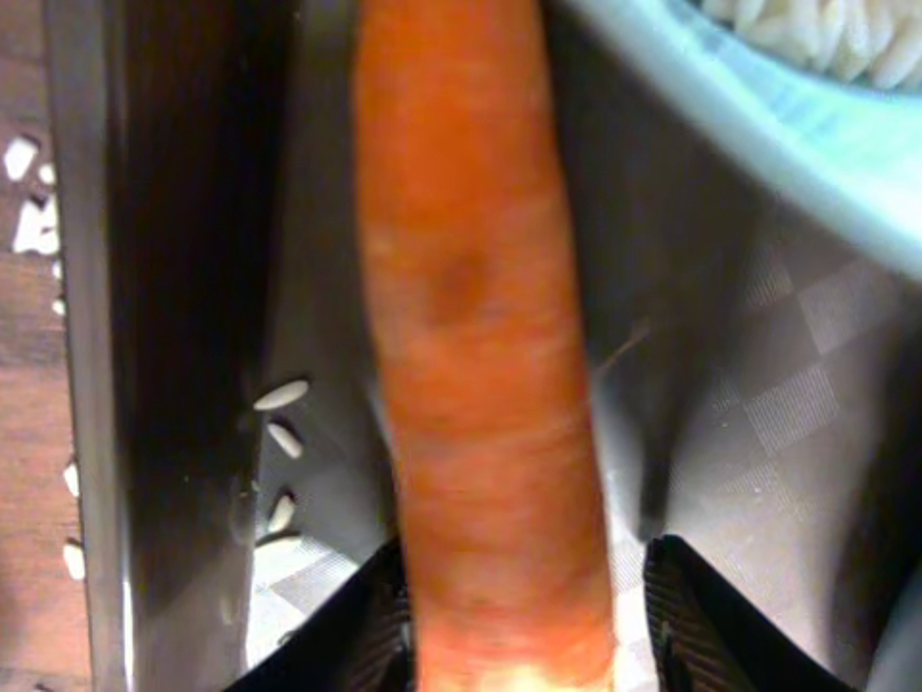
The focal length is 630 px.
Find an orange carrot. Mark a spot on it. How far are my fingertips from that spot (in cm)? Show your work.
Where the fingertips would meet: pixel (528, 567), depth ≈ 9.5 cm
Orange carrot: pixel (463, 204), depth ≈ 6.3 cm
Forward = object depth − fingertip depth = 6.3 − 9.5 = -3.2 cm
Right of the fingertips ≈ -0.6 cm
Down from the fingertips ≈ -4.8 cm
Total distance = √(forward² + right² + down²) = √((-3.2)² + (-0.6)² + (-4.8)²) = 5.8 cm
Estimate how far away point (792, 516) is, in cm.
10.3
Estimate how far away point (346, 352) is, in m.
0.08
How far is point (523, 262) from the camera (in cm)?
6.6
